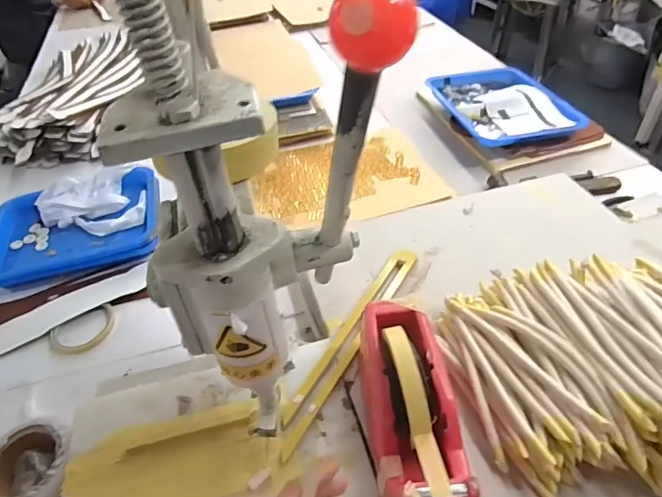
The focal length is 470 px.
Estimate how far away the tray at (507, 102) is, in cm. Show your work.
Opposite edges: (425, 81), (588, 123)
True span ~ 34.8 cm
Span in pixels = sqrt((588 - 425)**2 + (123 - 81)**2) = 168 px
Distance = focal length * true span / span in pixels = 470 * 34.8 / 168 = 97.4 cm
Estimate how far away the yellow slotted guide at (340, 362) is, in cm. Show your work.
Opposite edges: (408, 251), (279, 452)
True span ~ 28.3 cm
Span in pixels = sqrt((408 - 279)**2 + (452 - 251)**2) = 239 px
Distance = focal length * true span / span in pixels = 470 * 28.3 / 239 = 55.7 cm
